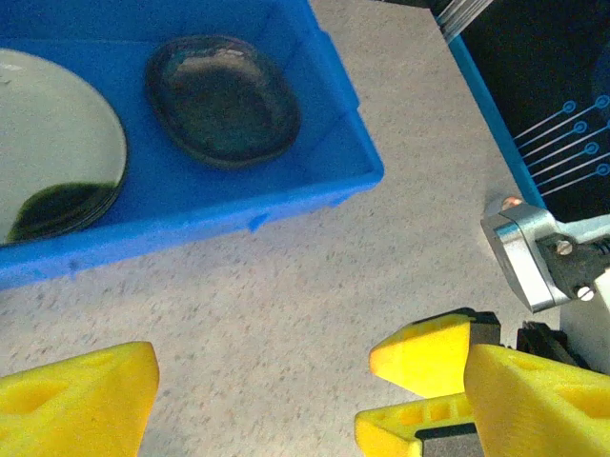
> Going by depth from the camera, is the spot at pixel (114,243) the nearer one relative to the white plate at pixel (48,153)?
Yes
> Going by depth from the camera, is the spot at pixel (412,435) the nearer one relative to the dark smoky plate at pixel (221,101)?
Yes
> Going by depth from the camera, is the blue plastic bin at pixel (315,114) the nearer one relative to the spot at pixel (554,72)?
Yes
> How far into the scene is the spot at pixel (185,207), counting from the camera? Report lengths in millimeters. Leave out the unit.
337
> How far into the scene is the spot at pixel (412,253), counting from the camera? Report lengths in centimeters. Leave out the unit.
44.6
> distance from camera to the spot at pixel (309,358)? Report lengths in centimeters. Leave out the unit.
34.5
